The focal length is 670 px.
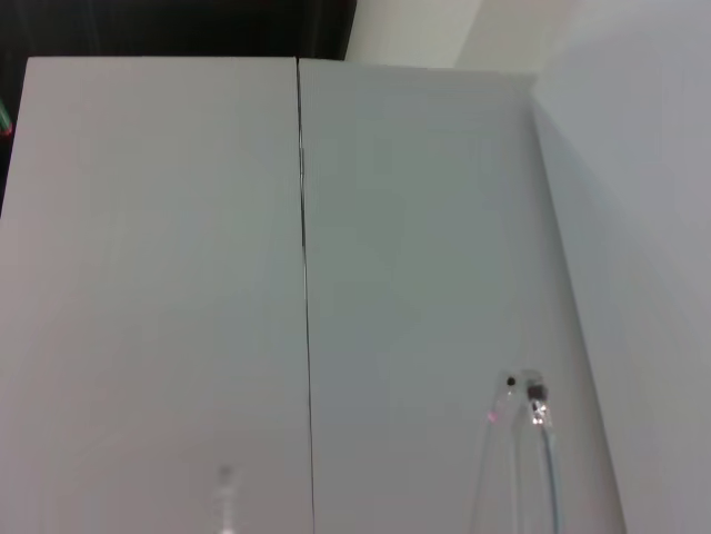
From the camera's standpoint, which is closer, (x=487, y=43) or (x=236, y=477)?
(x=236, y=477)

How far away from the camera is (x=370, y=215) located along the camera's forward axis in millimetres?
947

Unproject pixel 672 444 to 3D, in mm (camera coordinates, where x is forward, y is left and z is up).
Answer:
(721, -328, -186)

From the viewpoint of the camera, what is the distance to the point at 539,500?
823 millimetres

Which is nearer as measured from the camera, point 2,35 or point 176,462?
point 176,462

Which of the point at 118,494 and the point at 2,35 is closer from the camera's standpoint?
the point at 118,494

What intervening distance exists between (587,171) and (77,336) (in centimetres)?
68.1

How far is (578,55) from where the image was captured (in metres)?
0.936

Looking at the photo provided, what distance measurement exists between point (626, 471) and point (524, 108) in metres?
0.569

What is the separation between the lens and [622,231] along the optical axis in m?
0.820

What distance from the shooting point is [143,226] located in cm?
87.9

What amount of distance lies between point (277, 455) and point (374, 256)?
29.4 cm

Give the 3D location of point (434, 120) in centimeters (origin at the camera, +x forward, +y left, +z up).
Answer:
(103.7, -11.1, 22.8)

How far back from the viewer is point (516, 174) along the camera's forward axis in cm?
102.3

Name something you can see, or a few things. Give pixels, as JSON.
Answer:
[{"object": "clear glasses", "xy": [532, 445]}]

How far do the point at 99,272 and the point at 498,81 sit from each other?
2.211 feet

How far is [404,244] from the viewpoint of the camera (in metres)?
0.939

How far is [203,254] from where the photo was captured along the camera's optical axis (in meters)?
0.878
